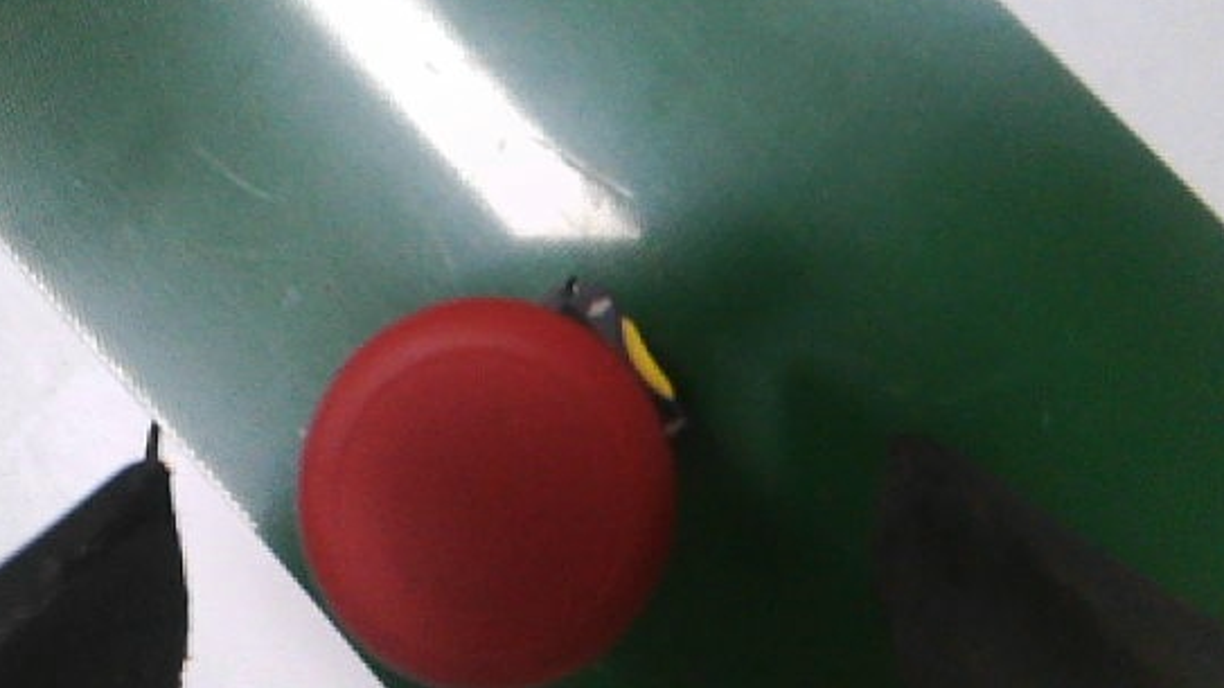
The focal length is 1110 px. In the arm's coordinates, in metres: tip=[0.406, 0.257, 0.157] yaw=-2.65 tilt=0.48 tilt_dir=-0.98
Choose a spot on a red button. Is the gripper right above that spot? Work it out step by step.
Red button: at (488, 472)
Spot straight below the gripper: (547, 536)
Offset right in the picture ≈ -0.005 m
Offset up in the picture ≈ 0.007 m
Picture right, in the arm's axes = (cos(yaw), sin(yaw)) = (cos(-2.65), sin(-2.65)) = (-0.882, -0.472)
Picture up, in the arm's axes = (-sin(yaw), cos(yaw)) = (0.472, -0.882)
Move = offset right · picture right + offset up · picture up = -0.005 · (-0.882, -0.472) + 0.007 · (0.472, -0.882) = (0.008, -0.004) m
New position = tip + move = (0.406, 0.257) + (0.008, -0.004) = (0.414, 0.253) m
Length of the move = √(0.008² + (-0.004)²) = 0.009 m
Lined up (within 0.02 m)? 0.009 < 0.02, so yes
